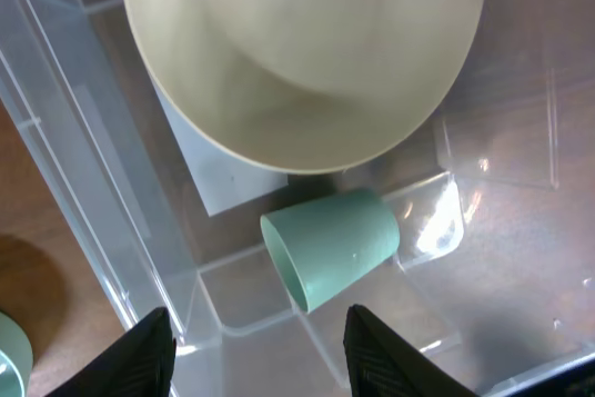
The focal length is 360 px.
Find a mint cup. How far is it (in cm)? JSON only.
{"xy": [332, 236], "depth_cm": 25.7}
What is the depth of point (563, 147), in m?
0.340
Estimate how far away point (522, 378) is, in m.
0.413
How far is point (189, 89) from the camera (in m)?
0.218
